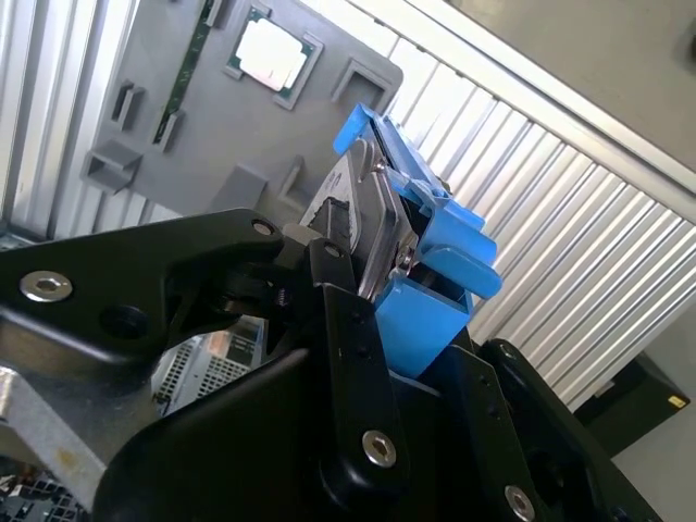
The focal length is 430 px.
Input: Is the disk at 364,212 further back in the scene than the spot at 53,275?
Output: yes
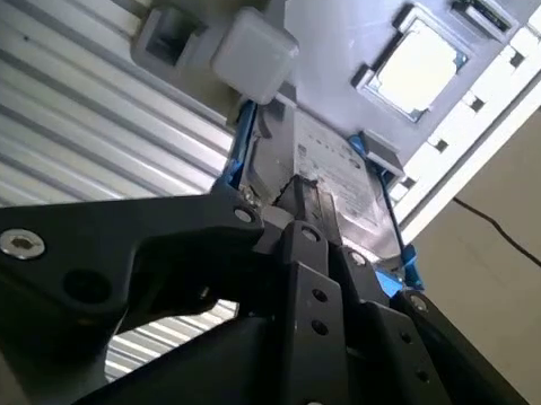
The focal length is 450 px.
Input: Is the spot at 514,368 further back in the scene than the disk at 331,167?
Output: yes
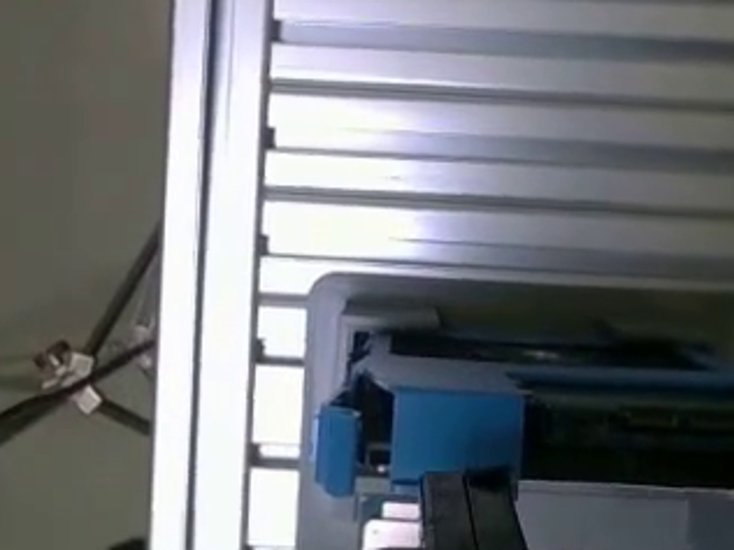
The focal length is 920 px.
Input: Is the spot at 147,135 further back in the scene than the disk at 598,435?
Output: yes
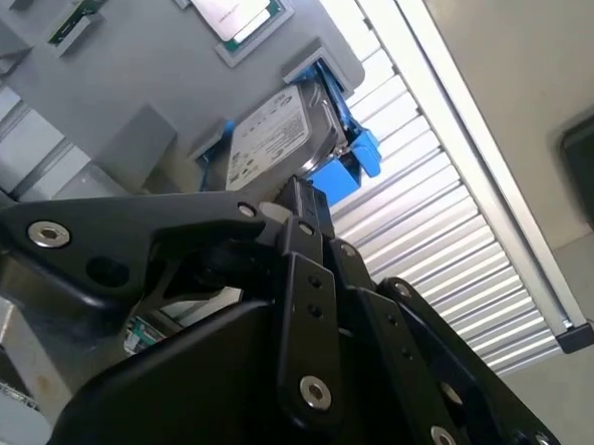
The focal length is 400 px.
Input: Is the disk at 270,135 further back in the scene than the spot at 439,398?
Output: yes
